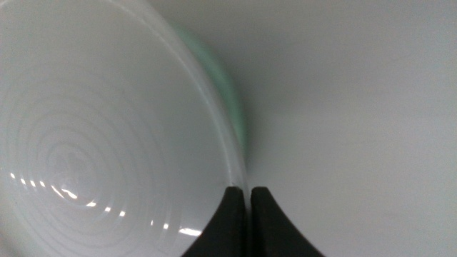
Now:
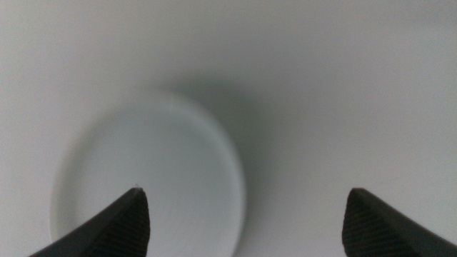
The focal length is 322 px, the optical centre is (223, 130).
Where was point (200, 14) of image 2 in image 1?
out of view
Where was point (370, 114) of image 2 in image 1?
out of view
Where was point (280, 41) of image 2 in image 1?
out of view
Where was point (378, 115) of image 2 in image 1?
out of view
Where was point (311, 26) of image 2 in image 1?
out of view
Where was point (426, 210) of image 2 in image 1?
[426, 81]
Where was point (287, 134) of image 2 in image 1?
[261, 29]
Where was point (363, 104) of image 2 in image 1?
out of view
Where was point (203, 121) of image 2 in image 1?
[166, 34]
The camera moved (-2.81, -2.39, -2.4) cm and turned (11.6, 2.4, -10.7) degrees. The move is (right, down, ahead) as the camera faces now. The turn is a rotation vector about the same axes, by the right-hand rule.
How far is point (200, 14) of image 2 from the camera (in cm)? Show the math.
In image 1: out of view, so can't triangulate
Depth by eye: about 31.3 cm
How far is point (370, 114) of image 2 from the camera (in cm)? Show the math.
In image 1: out of view, so can't triangulate
Depth by eye: about 26.2 cm
